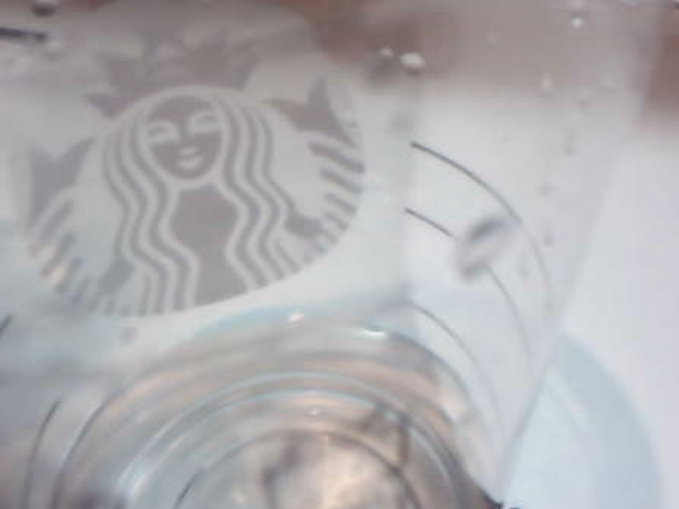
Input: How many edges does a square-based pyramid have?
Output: Eight edges
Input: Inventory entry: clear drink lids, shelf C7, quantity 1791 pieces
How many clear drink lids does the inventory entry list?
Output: 1791 pieces
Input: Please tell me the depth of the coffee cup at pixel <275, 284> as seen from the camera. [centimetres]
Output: 21.4 cm
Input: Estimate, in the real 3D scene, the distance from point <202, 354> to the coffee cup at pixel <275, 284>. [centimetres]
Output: 3.4 cm
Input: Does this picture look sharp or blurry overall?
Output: Soft and blurry
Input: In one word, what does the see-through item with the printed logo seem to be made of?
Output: Plastic
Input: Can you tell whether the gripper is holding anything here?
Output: No gripper fingers can be made out, so I can't tell whether it is holding anything.
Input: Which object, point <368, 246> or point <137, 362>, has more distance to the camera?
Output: point <368, 246>
